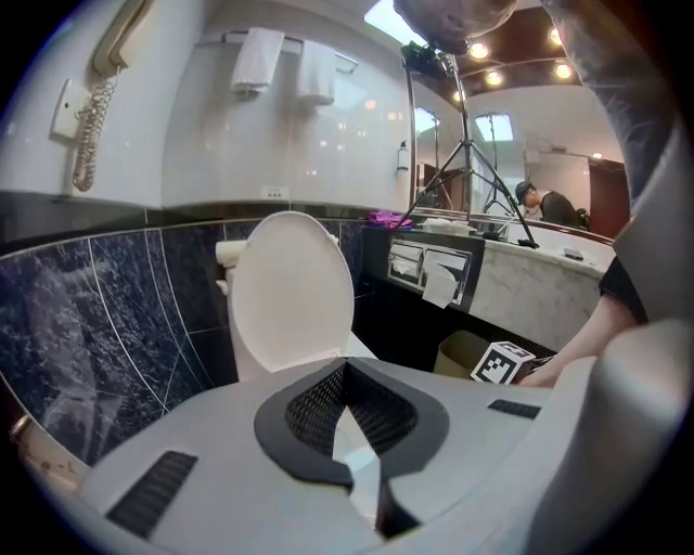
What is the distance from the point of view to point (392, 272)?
670mm

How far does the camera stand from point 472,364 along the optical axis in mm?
660

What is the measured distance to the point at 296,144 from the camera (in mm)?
516

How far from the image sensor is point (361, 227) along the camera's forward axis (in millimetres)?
777

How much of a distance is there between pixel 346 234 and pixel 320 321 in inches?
16.80

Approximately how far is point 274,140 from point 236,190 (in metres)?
0.232

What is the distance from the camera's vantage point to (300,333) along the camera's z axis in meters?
0.455

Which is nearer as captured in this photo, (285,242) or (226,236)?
(285,242)

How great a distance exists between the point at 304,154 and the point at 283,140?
0.095m

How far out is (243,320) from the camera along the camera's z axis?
0.367 m

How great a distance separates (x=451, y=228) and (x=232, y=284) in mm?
903

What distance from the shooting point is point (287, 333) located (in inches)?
17.14

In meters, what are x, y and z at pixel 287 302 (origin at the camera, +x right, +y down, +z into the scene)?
(-0.155, 0.077, 0.436)

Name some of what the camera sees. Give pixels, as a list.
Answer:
- corded phone (103, 98)

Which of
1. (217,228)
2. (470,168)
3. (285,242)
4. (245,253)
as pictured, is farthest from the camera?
(470,168)

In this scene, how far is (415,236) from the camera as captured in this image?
545 millimetres

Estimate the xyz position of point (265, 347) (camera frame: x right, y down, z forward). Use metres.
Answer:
(-0.214, 0.196, 0.398)

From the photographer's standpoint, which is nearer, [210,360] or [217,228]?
[217,228]
